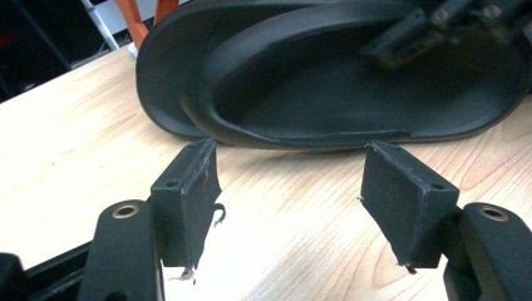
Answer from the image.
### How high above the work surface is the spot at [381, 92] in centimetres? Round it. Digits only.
4

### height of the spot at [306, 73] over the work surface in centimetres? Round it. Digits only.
6

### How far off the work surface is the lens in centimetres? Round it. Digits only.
17

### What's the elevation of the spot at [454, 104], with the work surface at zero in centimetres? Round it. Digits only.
2

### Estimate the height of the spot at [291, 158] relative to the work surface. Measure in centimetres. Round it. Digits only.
0

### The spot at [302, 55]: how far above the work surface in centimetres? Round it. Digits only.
7

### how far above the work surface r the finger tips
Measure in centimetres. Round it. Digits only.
8

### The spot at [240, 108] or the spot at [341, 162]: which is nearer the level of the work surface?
spot at [341, 162]

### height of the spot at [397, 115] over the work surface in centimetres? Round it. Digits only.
2

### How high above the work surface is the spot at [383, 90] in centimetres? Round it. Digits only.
4

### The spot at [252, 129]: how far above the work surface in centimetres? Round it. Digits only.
4

